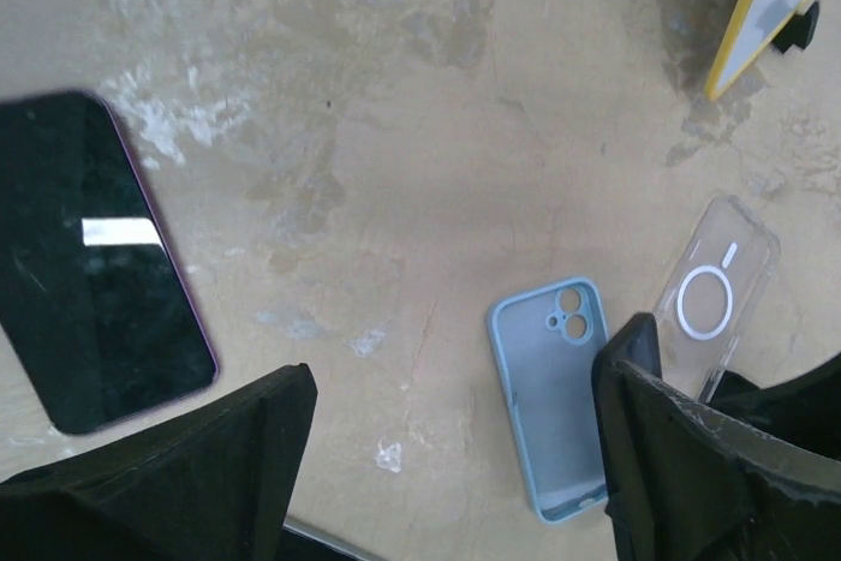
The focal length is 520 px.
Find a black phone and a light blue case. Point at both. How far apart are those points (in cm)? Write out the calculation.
Black phone: pixel (69, 256), depth ≈ 22.4 cm
Light blue case: pixel (543, 358), depth ≈ 32.9 cm
Offset across the image ≈ 22.7 cm
Depth offset = 32.9 - 22.4 = 10.5 cm
Total distance = √(offset across the image² + depth offset²) = √(22.7² + 10.5²) = 25.0 cm
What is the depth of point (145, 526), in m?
0.07
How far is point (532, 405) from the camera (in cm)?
32.9
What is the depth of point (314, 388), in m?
0.15
